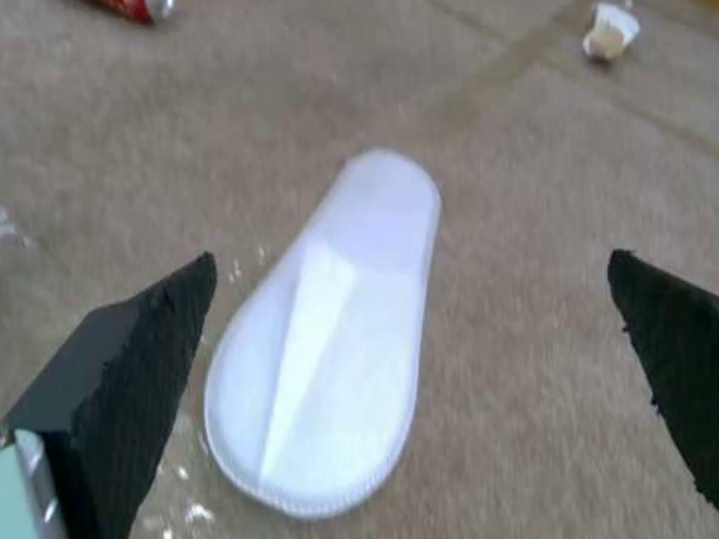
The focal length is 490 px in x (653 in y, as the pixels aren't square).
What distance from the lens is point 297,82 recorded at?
512mm

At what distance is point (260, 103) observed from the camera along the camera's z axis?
1.539 ft

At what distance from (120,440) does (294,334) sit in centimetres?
20.0

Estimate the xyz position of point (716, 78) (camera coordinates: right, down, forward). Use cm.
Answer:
(65.8, -26.5, 86.8)

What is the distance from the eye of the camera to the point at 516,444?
28.5cm

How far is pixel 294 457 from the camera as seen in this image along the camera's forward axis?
241mm

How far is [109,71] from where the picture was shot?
45.0 centimetres

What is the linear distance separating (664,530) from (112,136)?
0.432 m

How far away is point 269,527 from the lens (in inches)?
9.02

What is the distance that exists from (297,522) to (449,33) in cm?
61.5

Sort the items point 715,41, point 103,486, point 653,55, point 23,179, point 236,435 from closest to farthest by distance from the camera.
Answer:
point 103,486 < point 236,435 < point 23,179 < point 653,55 < point 715,41

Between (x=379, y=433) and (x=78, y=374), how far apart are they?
0.195 meters

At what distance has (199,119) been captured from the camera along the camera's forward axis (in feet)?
1.413

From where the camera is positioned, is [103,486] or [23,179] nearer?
[103,486]

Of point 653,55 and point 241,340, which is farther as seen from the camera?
point 653,55

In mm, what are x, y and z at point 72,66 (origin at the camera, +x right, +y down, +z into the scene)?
(-258, -137, 443)

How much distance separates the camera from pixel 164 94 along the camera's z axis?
0.444 m
